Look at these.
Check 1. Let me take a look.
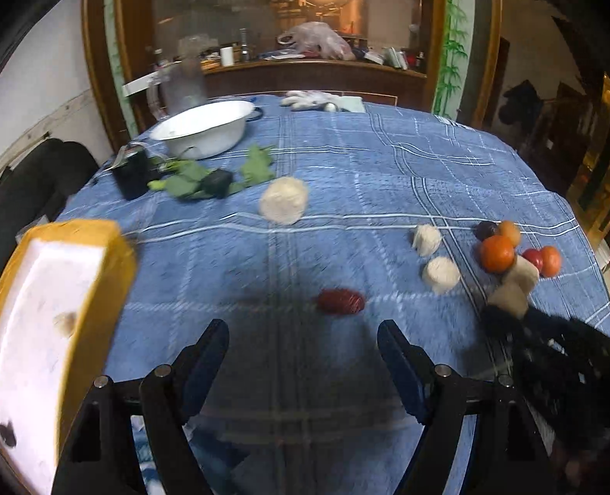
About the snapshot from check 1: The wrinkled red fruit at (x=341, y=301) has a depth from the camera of 0.13 m.
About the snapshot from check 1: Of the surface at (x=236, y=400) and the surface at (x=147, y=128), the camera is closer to the surface at (x=236, y=400).
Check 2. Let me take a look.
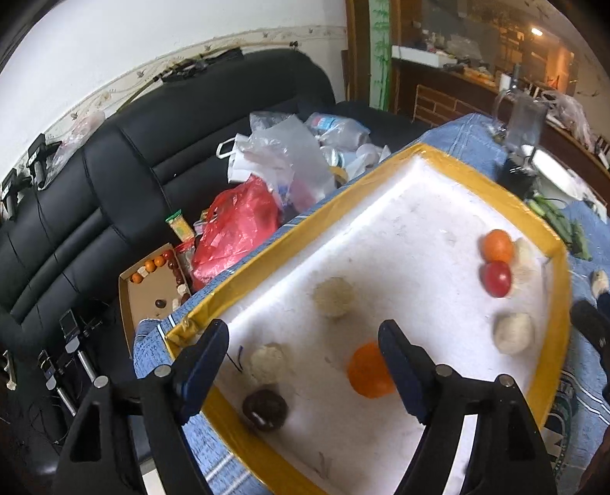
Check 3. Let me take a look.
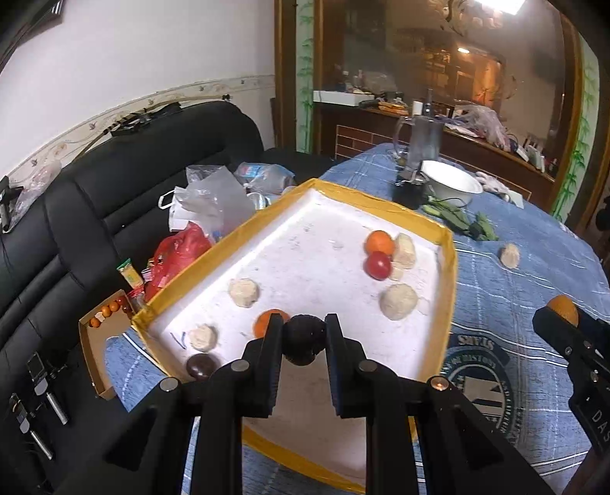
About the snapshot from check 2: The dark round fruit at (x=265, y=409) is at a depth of 0.10 m.
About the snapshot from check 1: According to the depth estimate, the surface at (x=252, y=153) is 0.24 m from the camera.
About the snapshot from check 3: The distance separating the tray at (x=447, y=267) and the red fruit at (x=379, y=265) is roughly 0.08 m.
